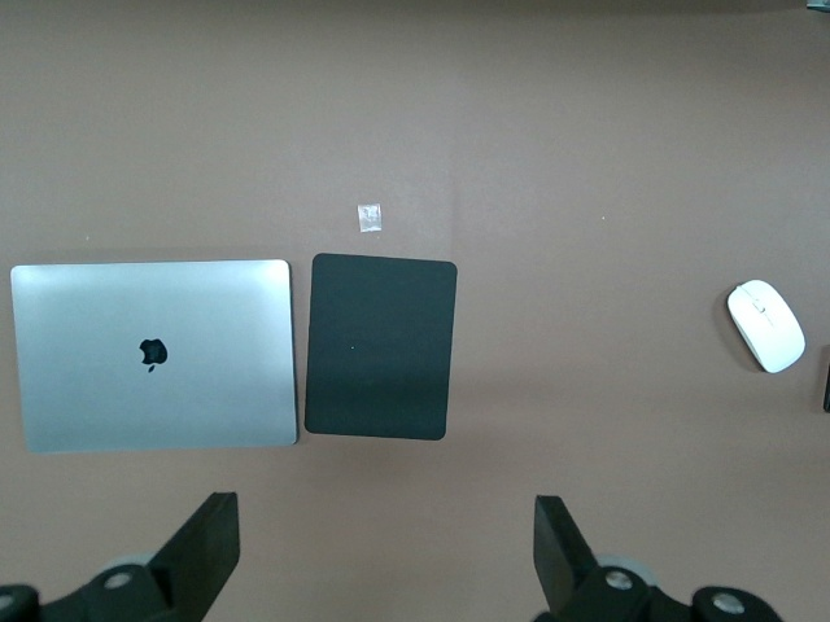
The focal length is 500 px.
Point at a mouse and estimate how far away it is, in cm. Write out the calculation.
Position in the image: (765, 325)
Endpoints: (743, 284), (791, 365)
Size in the image = sqrt((791 - 743)^2 + (365 - 284)^2) = 94 px
True size: about 11.3 cm
Distance from the camera = focal length * true size / size in the image = 500 * 11.3 / 94 = 60.1 cm
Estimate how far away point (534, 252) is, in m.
0.573
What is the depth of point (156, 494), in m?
0.583
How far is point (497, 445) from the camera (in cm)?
59.1
